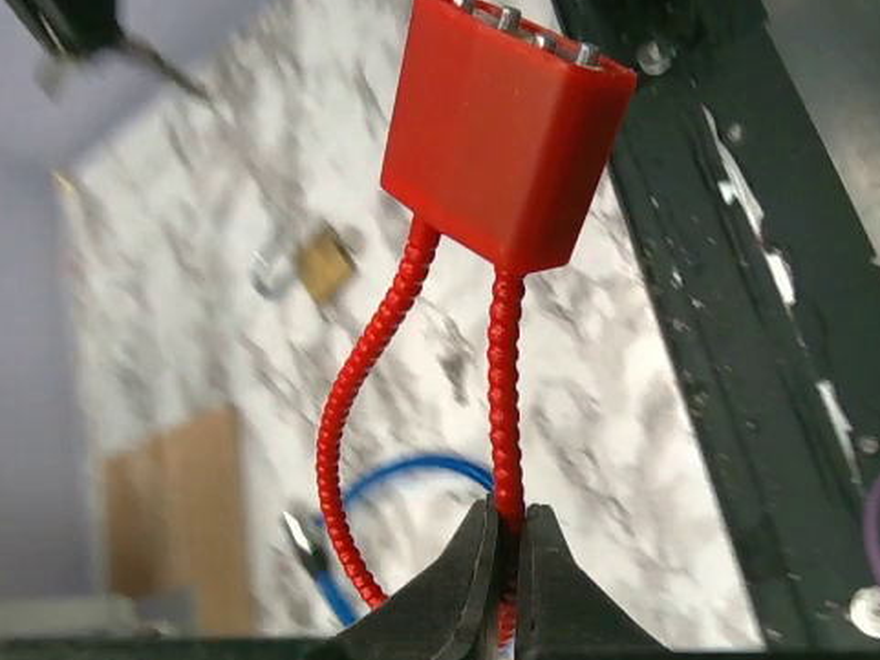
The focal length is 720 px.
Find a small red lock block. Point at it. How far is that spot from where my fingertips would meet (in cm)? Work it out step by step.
Where the fingertips would meet: at (515, 523), depth ≈ 14.9 cm
Small red lock block: at (502, 132), depth ≈ 9.6 cm
Ahead = object depth − fingertip depth = 9.6 − 14.9 = -5.3 cm
Right of the fingertips ≈ 0.0 cm
Down from the fingertips ≈ -5.9 cm
Straight-line distance = √(ahead² + right² + down²) = √((-5.3)² + 0.0² + (-5.9)²) = 7.9 cm
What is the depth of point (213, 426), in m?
0.727
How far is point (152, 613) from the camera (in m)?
0.721
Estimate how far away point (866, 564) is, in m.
0.435
